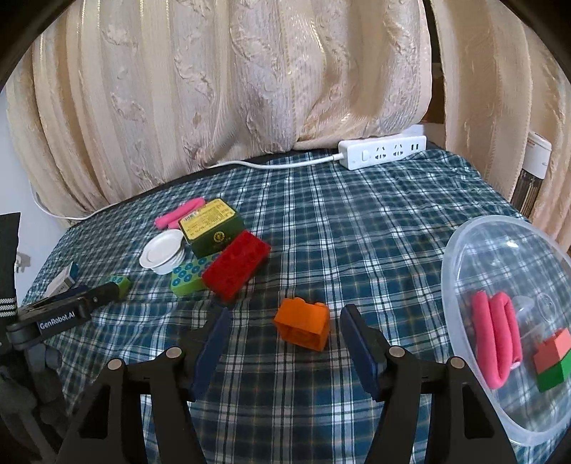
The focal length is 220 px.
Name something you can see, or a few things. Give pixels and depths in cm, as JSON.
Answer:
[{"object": "yellow-topped tin", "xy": [211, 227], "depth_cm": 22.4}]

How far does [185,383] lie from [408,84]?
39.3cm

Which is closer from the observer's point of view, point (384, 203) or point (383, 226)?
point (383, 226)

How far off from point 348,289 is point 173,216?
26.0cm

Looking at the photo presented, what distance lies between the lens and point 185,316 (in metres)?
0.174

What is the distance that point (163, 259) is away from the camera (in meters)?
0.215

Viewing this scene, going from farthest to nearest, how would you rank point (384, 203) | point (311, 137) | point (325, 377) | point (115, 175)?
point (115, 175), point (311, 137), point (384, 203), point (325, 377)

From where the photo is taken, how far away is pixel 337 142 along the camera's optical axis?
33.6 centimetres

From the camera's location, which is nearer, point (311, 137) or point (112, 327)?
point (112, 327)

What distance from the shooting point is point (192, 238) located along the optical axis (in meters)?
0.217

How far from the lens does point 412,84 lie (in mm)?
216

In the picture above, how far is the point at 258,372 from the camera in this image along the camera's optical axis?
13.7cm

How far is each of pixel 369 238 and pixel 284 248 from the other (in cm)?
8.7

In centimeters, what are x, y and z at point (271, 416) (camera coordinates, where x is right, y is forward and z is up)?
(-1.0, 11.2, -10.7)

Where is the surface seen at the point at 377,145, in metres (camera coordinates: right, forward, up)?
(0.148, 0.309, 0.172)

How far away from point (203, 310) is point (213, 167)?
37.3cm

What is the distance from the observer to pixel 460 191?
0.796 ft

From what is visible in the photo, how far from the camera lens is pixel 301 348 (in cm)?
14.6
